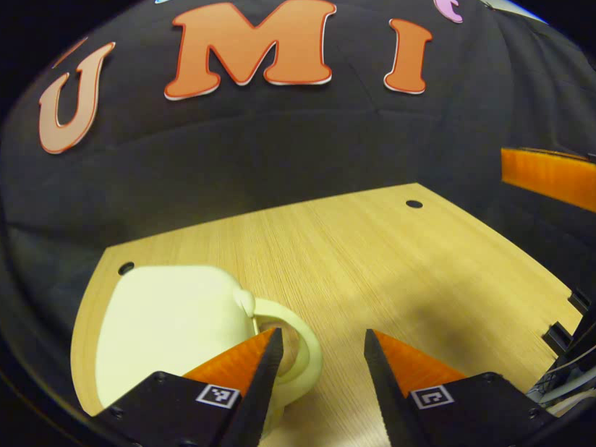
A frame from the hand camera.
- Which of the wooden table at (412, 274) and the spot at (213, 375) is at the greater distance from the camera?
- The wooden table at (412, 274).
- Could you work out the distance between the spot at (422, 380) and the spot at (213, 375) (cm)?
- 9.6cm.
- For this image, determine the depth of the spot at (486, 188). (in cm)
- 56.1cm.
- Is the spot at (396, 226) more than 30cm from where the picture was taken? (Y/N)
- Y.
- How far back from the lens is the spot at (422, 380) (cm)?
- 6.8cm.
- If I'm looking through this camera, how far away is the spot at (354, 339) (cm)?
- 29.4cm.
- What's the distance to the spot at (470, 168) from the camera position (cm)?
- 59.9cm.
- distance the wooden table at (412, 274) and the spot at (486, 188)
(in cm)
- 50.0cm.
